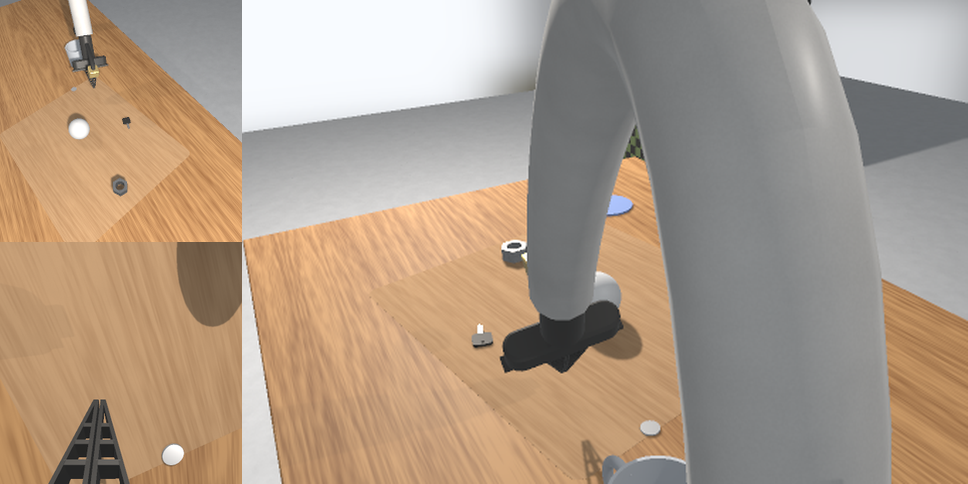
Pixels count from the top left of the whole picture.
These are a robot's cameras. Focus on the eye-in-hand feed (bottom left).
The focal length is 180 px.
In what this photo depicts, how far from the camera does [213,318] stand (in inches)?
5.90

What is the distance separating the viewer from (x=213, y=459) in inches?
7.14

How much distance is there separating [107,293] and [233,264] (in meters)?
0.108

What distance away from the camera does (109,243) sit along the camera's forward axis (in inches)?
4.92

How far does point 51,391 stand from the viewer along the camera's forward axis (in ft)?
0.461

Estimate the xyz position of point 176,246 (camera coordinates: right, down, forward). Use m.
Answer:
(0.043, -0.089, 0.133)

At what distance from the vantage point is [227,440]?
179 mm

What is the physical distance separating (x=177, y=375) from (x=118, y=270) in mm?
98

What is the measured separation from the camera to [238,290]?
14.8 cm

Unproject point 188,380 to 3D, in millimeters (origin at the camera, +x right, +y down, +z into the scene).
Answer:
(60, 15, 158)

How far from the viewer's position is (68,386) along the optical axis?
0.142m

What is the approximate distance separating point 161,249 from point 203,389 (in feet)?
0.404

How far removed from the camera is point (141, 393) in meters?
0.153
